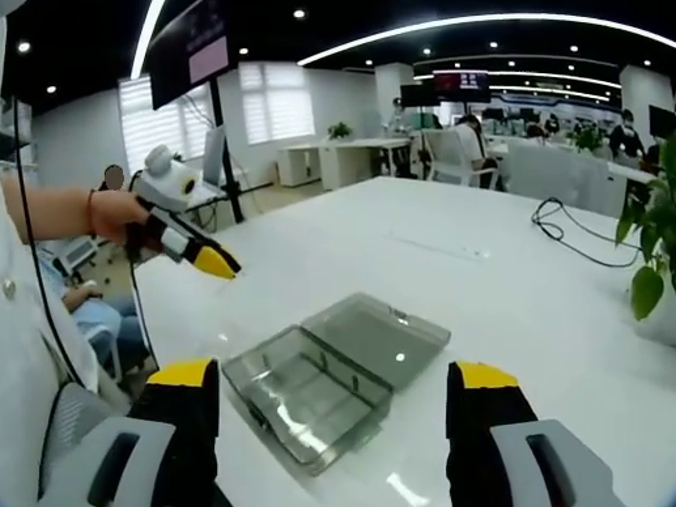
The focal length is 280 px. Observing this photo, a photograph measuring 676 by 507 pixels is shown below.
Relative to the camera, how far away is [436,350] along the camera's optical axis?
0.301 m

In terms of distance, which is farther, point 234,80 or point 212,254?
point 234,80

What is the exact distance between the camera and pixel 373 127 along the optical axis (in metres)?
6.371

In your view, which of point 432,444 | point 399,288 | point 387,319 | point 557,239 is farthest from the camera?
point 557,239

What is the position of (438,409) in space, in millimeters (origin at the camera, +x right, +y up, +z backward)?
(110, -172, -254)

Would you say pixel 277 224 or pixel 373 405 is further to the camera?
pixel 277 224

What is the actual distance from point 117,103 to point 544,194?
5672mm

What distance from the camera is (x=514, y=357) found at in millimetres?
291

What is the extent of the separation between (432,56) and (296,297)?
6.478m

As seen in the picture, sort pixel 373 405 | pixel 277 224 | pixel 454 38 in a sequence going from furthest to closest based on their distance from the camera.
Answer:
pixel 454 38 → pixel 277 224 → pixel 373 405

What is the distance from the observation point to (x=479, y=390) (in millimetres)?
109

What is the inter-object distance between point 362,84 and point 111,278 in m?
6.704

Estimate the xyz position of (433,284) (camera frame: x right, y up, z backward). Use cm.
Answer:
(17.1, -5.6, -47.5)

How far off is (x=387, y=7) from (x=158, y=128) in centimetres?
427.3

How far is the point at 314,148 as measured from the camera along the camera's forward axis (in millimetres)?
4227

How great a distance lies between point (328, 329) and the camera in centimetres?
36.1

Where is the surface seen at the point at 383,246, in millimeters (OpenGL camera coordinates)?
(106, 16, -637)

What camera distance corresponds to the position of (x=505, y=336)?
0.329 metres

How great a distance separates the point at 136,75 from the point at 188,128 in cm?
153.4

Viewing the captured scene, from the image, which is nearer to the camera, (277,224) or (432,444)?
(432,444)

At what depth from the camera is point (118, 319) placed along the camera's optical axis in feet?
2.607

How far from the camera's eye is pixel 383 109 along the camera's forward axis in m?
5.664

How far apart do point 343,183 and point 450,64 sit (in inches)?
159.46
